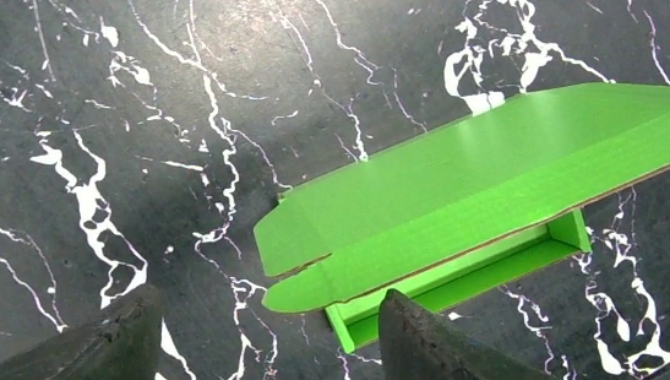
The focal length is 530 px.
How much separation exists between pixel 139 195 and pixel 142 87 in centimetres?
5.0

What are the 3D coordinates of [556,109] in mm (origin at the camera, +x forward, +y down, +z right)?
(224, -31, 87)

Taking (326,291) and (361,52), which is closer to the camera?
(326,291)

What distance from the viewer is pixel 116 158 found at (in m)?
0.238

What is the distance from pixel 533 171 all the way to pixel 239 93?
137 mm

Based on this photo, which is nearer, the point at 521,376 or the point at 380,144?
the point at 521,376

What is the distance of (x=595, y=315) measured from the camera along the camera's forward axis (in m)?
0.302

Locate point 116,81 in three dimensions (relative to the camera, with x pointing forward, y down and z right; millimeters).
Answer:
(234, -49, -99)

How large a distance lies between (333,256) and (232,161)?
109 mm

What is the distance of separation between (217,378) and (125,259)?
0.255 ft

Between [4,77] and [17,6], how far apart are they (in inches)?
1.23

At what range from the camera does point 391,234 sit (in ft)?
0.519

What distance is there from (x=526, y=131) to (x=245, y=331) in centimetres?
15.9

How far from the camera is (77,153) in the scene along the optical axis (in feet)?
0.769

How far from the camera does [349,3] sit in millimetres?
250

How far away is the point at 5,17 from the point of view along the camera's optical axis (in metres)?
0.220

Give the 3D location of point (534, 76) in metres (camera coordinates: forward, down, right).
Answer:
(0.274, -0.055, 0.096)

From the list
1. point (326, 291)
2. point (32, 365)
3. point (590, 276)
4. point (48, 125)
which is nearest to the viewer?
point (32, 365)

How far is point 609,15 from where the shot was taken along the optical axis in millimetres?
276

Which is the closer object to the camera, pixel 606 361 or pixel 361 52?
pixel 361 52

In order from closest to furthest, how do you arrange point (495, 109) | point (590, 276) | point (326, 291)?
point (326, 291), point (495, 109), point (590, 276)

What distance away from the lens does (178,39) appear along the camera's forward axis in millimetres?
237

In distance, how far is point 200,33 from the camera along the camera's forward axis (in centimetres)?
23.8
